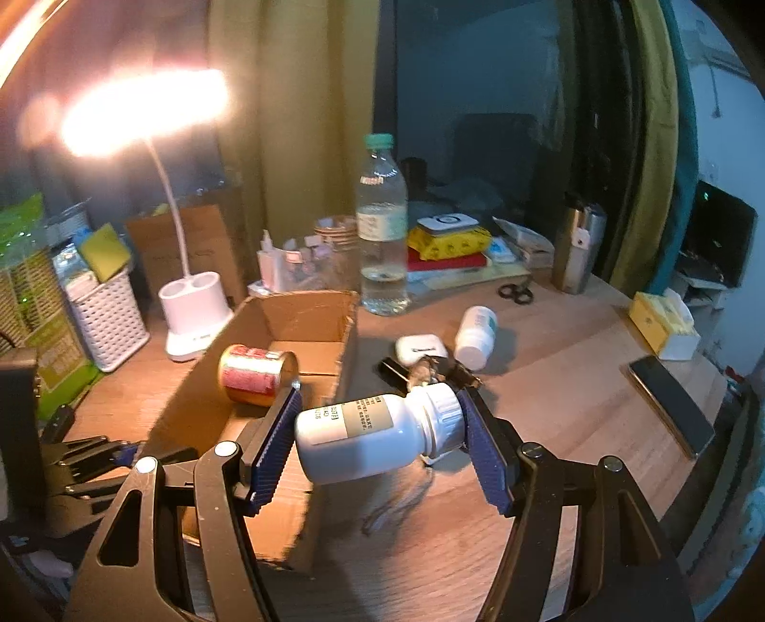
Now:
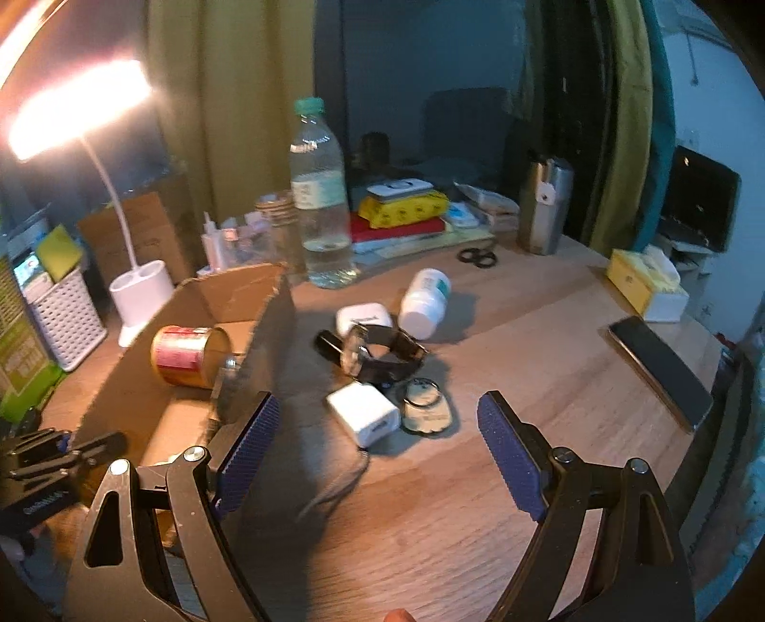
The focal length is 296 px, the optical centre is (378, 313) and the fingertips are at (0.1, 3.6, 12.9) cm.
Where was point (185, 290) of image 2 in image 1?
[248, 307]
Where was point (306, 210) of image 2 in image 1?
[370, 241]
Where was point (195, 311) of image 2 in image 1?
[257, 329]
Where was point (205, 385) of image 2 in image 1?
[269, 404]
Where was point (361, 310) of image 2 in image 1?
[419, 340]
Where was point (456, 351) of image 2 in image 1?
[501, 382]
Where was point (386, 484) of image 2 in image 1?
[449, 496]
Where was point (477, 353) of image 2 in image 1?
[519, 385]
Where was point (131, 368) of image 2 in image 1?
[196, 384]
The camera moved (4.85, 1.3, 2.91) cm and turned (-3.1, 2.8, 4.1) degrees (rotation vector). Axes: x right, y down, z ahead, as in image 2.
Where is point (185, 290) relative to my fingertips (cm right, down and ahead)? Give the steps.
Same point in image 1: (248, 307)
Lens distortion: too large to triangulate
Estimated depth: about 27.5 cm
Right of the camera: about -21.3 cm
Down from the camera: about -2.5 cm
Offset = (right, down, depth) - fingertips = (-21.3, -2.5, 27.5) - (0.1, 3.6, 12.9) = (-21.4, -6.1, 14.6) cm
Would the fingertips close on that exact spot? no
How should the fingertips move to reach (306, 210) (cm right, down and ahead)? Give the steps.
Same point in image 1: (370, 241)
Lens distortion: too large to triangulate
Estimated depth: about 31.4 cm
Right of the camera: about -8.1 cm
Down from the camera: about -11.6 cm
Offset = (right, down, depth) - fingertips = (-8.1, -11.6, 31.4) - (0.1, 3.6, 12.9) = (-8.2, -15.2, 18.5) cm
Would the fingertips close on that exact spot? no
